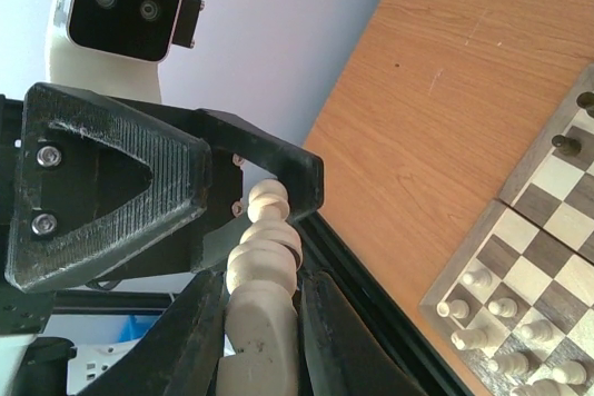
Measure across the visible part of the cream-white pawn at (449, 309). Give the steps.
Physical size ~ 3.0 cm
Edges: (437, 309), (468, 309)
Apparent size = 468 - 437 = 31 px
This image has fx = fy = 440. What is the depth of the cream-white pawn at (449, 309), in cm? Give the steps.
Depth = focal length * physical size / apparent size = 440 * 3.0 / 31 = 42.6 cm
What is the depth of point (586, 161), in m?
0.36
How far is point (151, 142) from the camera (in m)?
0.11
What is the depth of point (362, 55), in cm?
65.0
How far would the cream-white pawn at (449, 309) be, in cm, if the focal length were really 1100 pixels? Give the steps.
Depth = focal length * physical size / apparent size = 1100 * 3.0 / 31 = 106.5 cm
